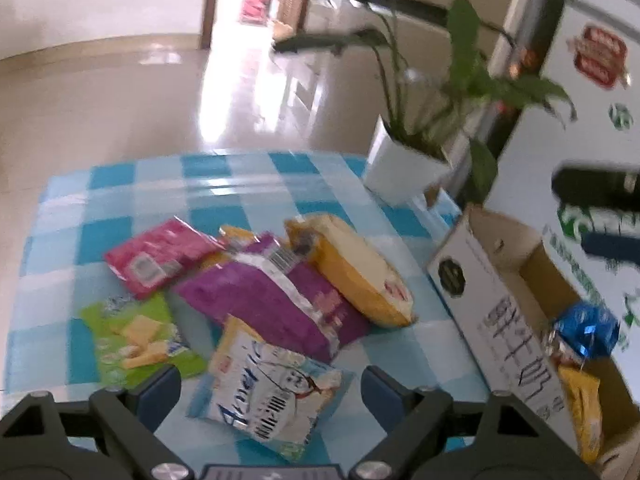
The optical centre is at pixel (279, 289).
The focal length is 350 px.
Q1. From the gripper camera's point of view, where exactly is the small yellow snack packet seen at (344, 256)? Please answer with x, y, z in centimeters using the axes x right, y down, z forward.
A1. (5.2, -2.2, 24.2)

